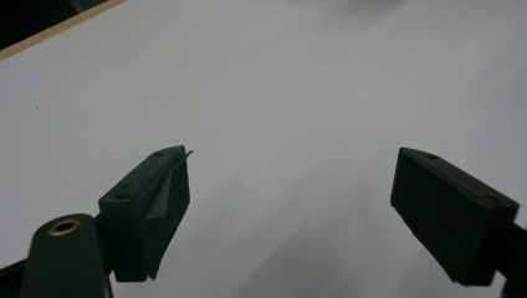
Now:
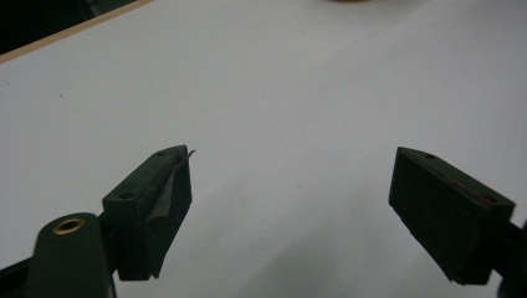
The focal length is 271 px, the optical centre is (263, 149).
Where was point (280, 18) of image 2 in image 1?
[266, 12]
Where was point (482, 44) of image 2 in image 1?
[479, 34]
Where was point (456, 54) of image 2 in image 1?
[452, 46]
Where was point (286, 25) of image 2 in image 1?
[273, 20]
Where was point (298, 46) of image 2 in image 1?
[286, 44]
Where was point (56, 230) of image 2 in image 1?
on the gripper
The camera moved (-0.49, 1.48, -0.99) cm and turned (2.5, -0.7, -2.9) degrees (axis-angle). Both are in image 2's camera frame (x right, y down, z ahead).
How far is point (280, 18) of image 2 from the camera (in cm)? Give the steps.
Same point in image 1: (266, 12)
Lens distortion: small
With the camera's turn undone = (266, 12) rotated by (-2.5, 0.7, 2.9) degrees = (276, 27)
Parallax in y = 27 - 18 = 9 px, too small to triangulate
Estimated depth ≈ 29.6 cm
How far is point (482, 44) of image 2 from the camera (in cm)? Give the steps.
Same point in image 1: (479, 34)
Lens distortion: small
With the camera's turn undone = (479, 34) rotated by (-2.5, 0.7, 2.9) degrees = (486, 58)
Parallax in y = 58 - 44 = 14 px
Pixels from centre = 58 - 149 = -91 px
Depth = (focal length * move down - pixels from centre * move ahead) / parallax = (271 * 1.48 - (-91) * (-0.99)) / 14 = (401.08 - 90.09) / 14 = 310.99 / 14 = 22.2 cm
